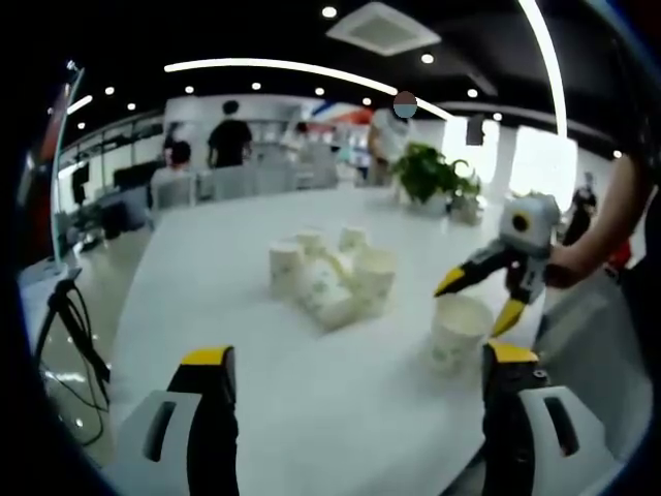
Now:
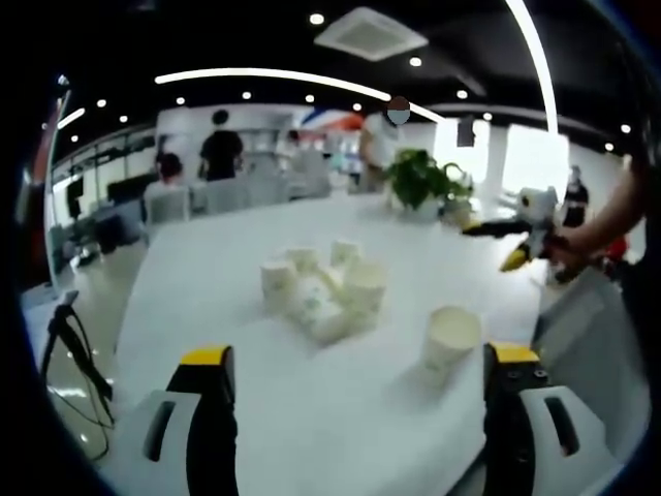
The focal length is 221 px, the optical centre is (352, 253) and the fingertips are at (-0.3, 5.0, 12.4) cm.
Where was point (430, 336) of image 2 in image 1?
[437, 323]
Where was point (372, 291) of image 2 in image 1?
[381, 277]
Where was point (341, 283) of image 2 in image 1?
[350, 268]
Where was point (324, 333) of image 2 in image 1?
[331, 318]
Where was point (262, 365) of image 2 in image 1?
[267, 348]
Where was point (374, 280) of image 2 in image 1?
[384, 266]
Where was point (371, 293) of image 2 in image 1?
[379, 279]
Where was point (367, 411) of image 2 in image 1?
[370, 398]
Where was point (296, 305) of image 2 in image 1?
[304, 288]
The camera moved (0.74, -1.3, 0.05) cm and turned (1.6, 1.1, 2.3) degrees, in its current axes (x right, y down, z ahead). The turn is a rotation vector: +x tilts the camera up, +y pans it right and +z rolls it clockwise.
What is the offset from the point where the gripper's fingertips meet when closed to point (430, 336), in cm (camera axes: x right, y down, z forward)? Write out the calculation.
Same point in image 1: (437, 323)
Lens distortion: too large to triangulate
Estimated depth ≈ 20.9 cm
Right of the camera ≈ 8.1 cm
Down from the camera ≈ 8.6 cm
From the fingertips = (right, down, depth) - fingertips = (8.1, 8.6, 20.9) - (-0.3, 5.0, 12.4) = (8.4, 3.6, 8.5) cm
Between the fingers? no
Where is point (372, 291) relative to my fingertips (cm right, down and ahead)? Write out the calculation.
Same point in image 1: (381, 277)
Lens distortion: small
Without the rotation = (381, 277) rotated by (-1.6, -1.1, -2.3) degrees = (378, 282)
Parallax in y = 282 - 291 = -9 px, too small to triangulate
Estimated depth ≈ 28.6 cm
Right of the camera = (x - centre x) · depth / focal length = (372 - 352) · 28.6 / 221 = 2.6 cm
Down from the camera = (y - centre y) · depth / focal length = (291 - 253) · 28.6 / 221 = 4.9 cm
From the fingertips = (right, down, depth) - fingertips = (2.6, 4.9, 28.6) - (-0.3, 5.0, 12.4) = (2.9, -0.1, 16.2) cm
Between the fingers? no
